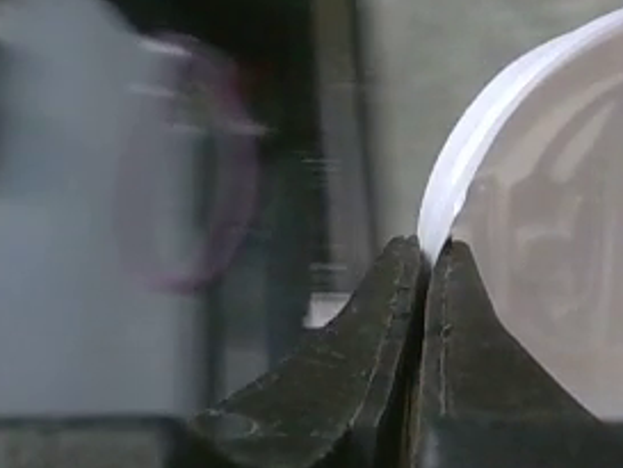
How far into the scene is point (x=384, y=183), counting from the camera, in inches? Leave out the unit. 18.8
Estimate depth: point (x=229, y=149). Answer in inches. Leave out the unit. 23.0
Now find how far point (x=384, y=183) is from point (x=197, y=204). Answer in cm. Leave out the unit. 16.3
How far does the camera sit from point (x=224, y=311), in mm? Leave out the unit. 544
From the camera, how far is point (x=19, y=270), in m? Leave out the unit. 0.766
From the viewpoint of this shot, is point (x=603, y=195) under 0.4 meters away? yes
